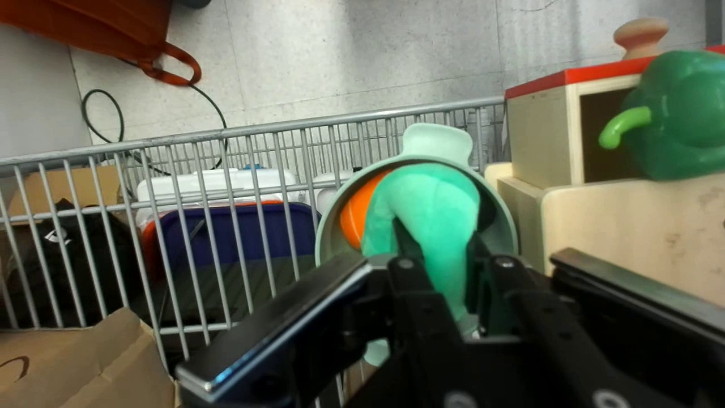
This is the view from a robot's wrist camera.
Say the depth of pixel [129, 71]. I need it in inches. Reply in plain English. Maybe 38.7 inches.
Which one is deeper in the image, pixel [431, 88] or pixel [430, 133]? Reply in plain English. pixel [431, 88]
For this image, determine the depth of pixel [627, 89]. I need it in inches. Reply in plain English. Close to 7.0 inches.
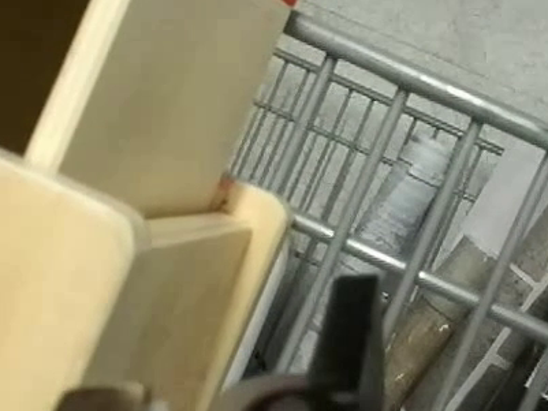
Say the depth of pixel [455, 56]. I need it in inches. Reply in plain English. Maybe 36.7 inches.
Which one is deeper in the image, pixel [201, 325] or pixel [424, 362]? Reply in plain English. pixel [424, 362]
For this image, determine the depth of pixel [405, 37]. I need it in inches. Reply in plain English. Close to 37.2 inches.
